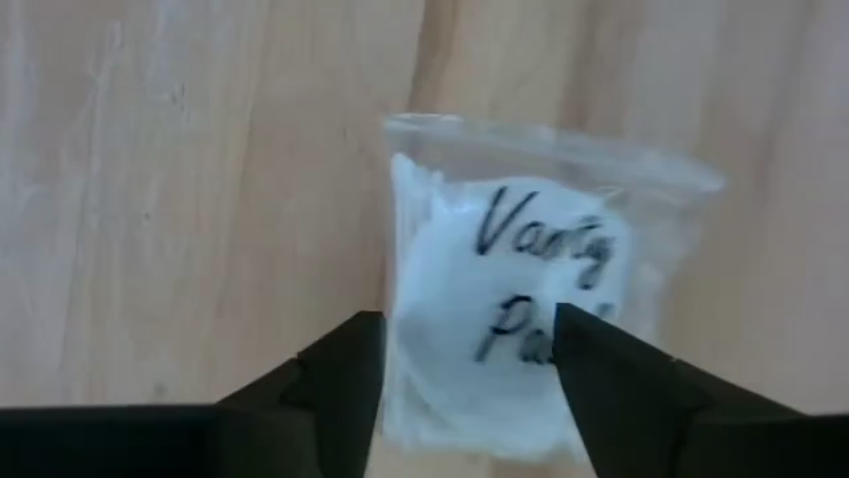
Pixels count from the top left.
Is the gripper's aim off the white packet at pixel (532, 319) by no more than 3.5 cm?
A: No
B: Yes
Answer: B
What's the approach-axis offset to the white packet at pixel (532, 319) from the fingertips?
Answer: 1.7 cm
